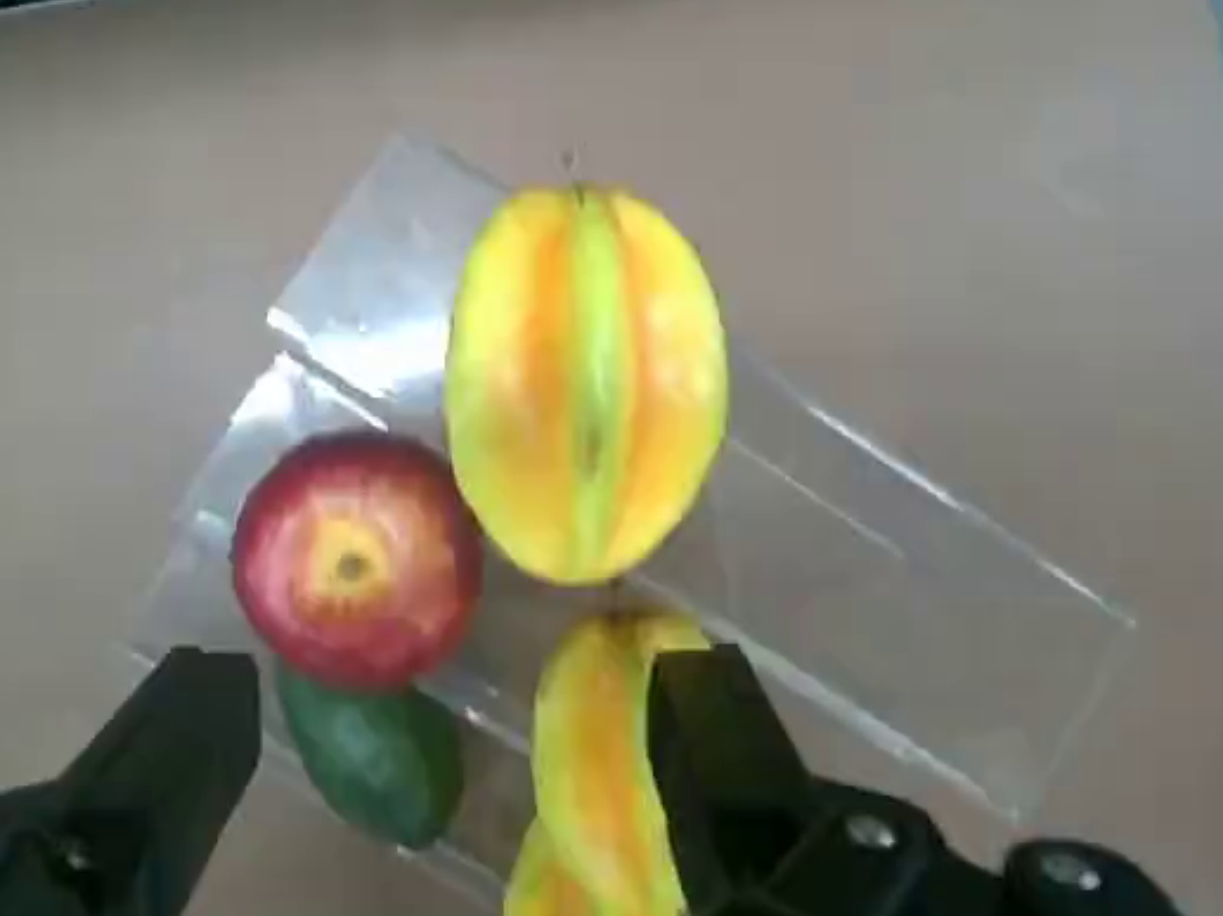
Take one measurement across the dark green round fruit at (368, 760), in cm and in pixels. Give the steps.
Physical size ≈ 6.4 cm
Edge pixels: (299, 749), (462, 777)
Apparent size = √((462 - 299)² + (777 - 749)²) = 165 px
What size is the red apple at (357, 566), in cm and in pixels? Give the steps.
Physical size ≈ 7.6 cm
Edge pixels: (357, 431), (357, 687)
Apparent size = 687 - 431 = 256 px
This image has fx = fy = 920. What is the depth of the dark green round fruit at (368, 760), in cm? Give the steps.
Distance from the camera = focal length · physical size / apparent size = 920 · 6.4 / 165 = 35.7 cm
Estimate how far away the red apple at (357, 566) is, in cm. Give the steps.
Distance from the camera = focal length · physical size / apparent size = 920 · 7.6 / 256 = 27.3 cm
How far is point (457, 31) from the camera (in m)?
0.424
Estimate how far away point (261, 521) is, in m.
0.265
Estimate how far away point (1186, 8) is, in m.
0.456
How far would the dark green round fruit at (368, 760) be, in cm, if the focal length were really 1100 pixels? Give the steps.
Distance from the camera = focal length · physical size / apparent size = 1100 · 6.4 / 165 = 42.7 cm
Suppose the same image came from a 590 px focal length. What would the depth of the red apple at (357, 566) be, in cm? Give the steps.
Distance from the camera = focal length · physical size / apparent size = 590 · 7.6 / 256 = 17.5 cm
